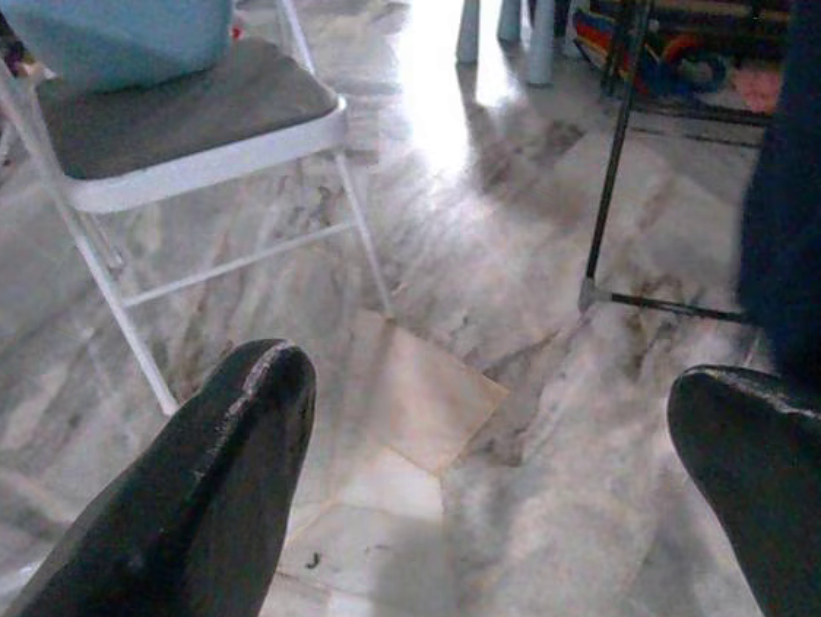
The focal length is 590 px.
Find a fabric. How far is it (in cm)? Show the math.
Pixel: (257, 94)
Edge pixels: (49, 135), (317, 78)
Size in the image = sqrt((317 - 49)**2 + (135 - 78)**2) = 274 px
Real size ~ 34.9 cm
Distance = focal length * real size / size in the image = 590 * 34.9 / 274 = 75.1 cm
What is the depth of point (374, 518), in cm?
82.4
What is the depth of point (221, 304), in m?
1.070
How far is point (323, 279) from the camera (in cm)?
112.1
